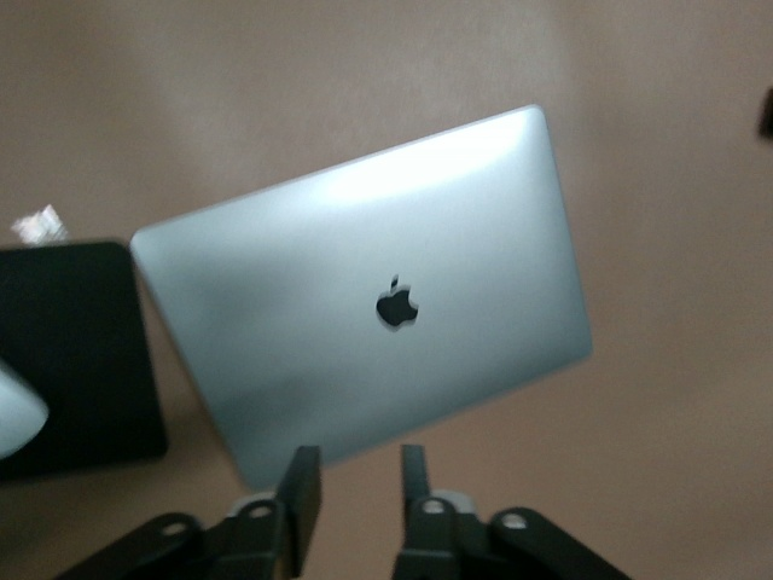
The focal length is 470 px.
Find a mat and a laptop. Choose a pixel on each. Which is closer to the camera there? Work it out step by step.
Mat: at (73, 351), depth ≈ 31.2 cm
Laptop: at (364, 296), depth ≈ 34.4 cm
Comparison: 31.2 < 34.4
Answer: mat
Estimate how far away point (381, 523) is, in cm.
39.4
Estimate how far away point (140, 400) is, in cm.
32.8
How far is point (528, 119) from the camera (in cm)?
34.7
